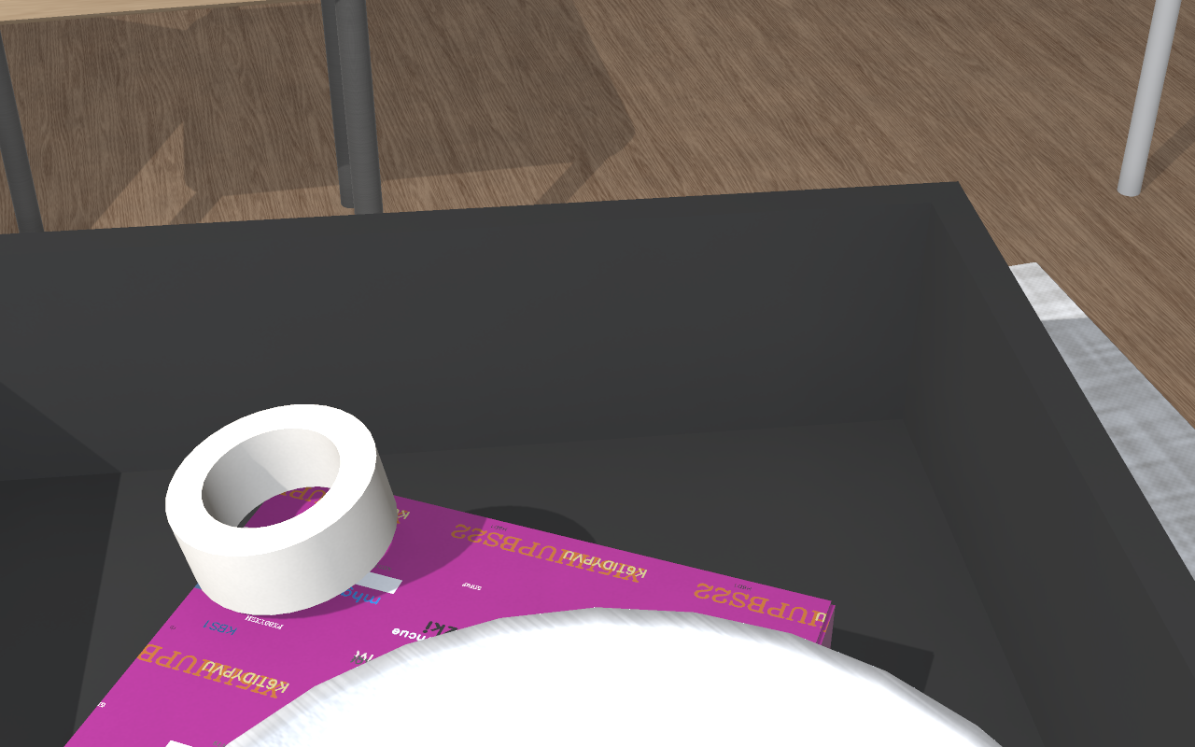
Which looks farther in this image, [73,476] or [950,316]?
[73,476]

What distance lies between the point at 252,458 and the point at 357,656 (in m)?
0.058

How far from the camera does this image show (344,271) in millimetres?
439

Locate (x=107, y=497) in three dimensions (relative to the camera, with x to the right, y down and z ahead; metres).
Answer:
(-0.134, 0.034, 0.460)

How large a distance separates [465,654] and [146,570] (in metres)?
0.193

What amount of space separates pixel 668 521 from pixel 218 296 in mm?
133

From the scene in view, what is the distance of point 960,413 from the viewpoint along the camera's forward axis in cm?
43.4

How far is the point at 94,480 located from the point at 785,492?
191 millimetres

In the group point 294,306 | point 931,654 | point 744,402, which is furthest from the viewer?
point 744,402

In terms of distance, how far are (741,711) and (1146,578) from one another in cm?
10.6

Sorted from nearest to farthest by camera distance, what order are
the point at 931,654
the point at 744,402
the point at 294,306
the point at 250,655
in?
the point at 250,655, the point at 931,654, the point at 294,306, the point at 744,402

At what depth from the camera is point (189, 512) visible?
37.4 cm

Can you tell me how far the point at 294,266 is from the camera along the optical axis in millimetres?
437

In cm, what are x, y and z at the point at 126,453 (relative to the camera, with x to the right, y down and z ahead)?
(-13.0, 2.2, 46.5)

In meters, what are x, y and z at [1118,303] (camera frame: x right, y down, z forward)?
(0.584, -0.079, 1.889)

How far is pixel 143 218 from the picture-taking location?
6.689 feet

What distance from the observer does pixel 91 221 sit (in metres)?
2.031

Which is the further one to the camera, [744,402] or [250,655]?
[744,402]

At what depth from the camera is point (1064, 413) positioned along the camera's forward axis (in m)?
0.371

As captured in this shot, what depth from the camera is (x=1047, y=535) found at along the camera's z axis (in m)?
0.377

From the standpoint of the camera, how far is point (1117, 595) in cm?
33.9

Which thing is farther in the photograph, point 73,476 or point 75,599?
point 73,476
